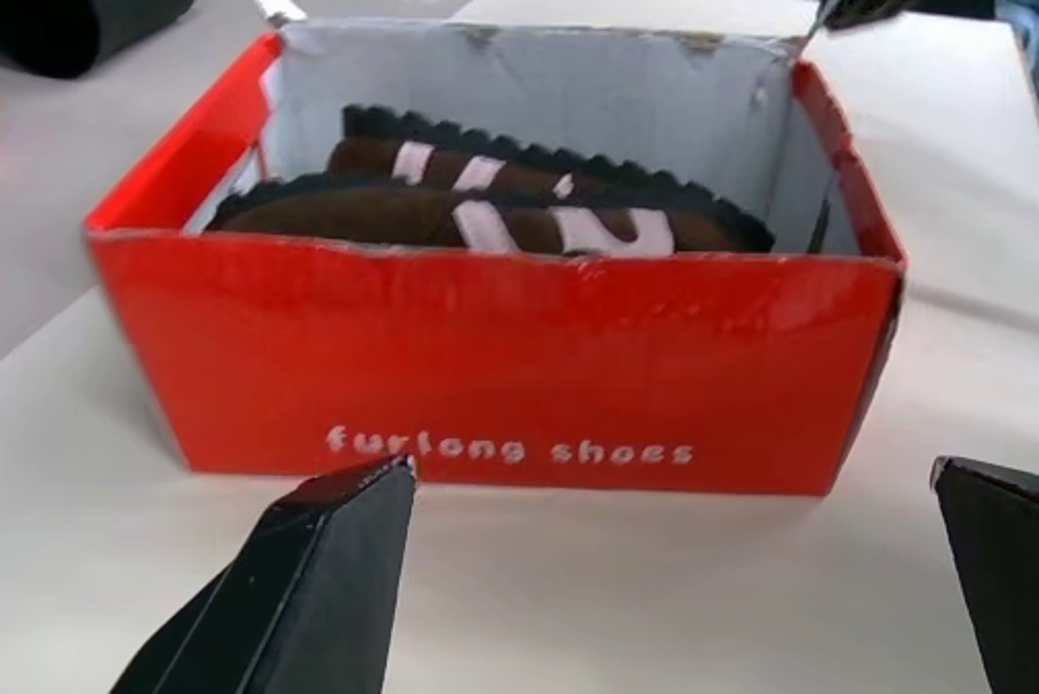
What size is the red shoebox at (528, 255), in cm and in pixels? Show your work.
Real size ≈ 19.1 cm
Opposite edges: (88, 237), (902, 272)
Size in pixels = √((902 - 88)² + (272 - 237)²) = 815 px
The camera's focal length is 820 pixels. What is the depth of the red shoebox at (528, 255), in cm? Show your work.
Distance from the camera = focal length · real size / size in pixels = 820 · 19.1 / 815 = 19.2 cm
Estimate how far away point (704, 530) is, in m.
0.234
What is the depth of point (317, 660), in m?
0.069
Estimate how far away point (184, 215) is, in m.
0.229
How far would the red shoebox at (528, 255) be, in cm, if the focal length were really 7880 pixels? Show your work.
Distance from the camera = focal length · real size / size in pixels = 7880 · 19.1 / 815 = 184.7 cm
